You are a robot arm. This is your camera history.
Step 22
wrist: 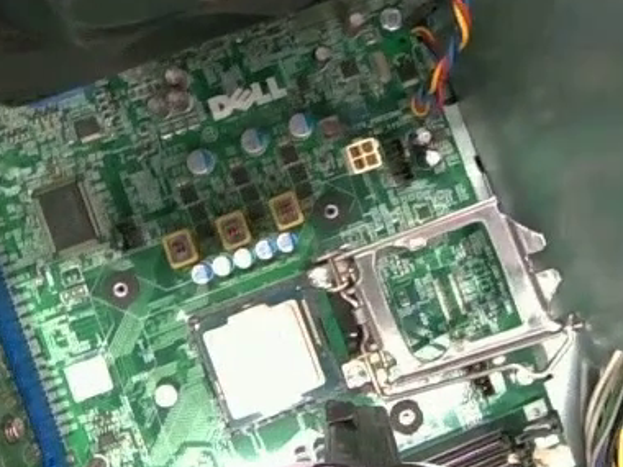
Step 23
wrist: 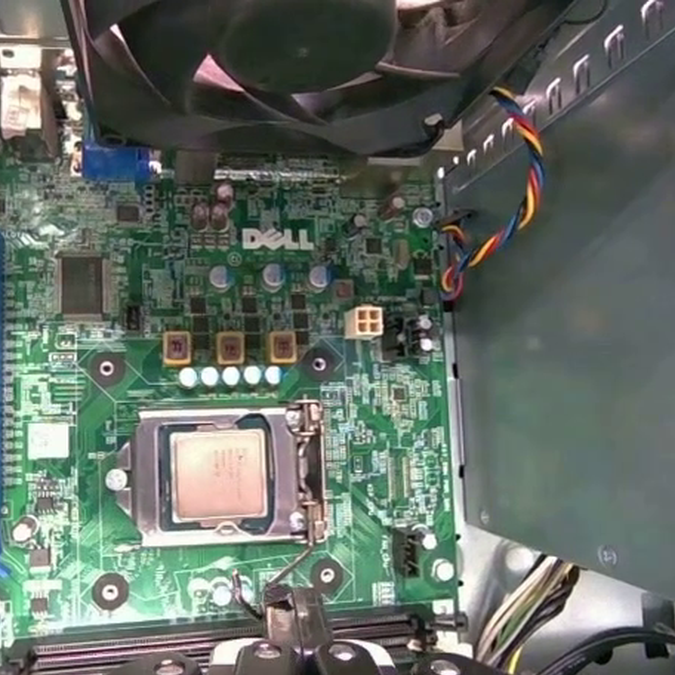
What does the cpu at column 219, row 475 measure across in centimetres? Approx. 3.3 cm
